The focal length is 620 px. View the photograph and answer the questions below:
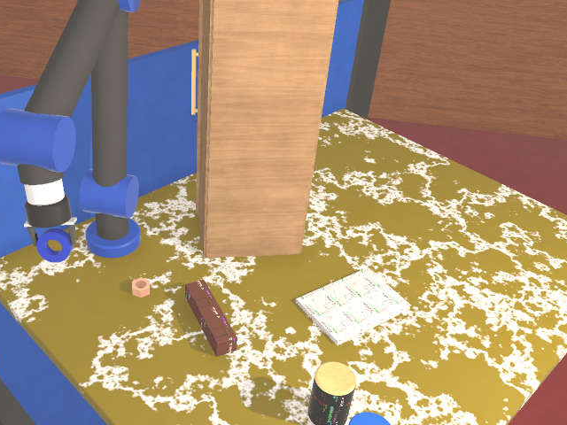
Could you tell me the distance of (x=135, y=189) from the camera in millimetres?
1438

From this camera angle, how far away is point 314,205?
1710mm

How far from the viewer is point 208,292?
4.393ft

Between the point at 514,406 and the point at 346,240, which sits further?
the point at 346,240

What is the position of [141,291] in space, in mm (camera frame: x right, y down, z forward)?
(-311, 174, 1351)

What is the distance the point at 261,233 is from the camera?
4.842 ft

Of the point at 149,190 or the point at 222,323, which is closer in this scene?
the point at 222,323

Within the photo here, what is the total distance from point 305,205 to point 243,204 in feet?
0.479

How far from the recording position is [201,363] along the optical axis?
123.3 cm

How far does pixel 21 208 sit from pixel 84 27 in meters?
0.483

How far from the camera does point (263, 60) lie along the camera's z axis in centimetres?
121.7

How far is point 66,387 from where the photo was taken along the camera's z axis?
1813mm

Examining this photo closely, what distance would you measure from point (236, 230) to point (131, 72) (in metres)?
0.446

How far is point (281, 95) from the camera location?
1.268 meters

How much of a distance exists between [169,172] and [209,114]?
0.474m

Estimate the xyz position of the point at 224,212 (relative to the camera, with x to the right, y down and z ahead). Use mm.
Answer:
(-135, -1, 1419)

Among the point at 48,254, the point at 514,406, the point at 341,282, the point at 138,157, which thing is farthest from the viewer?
the point at 138,157
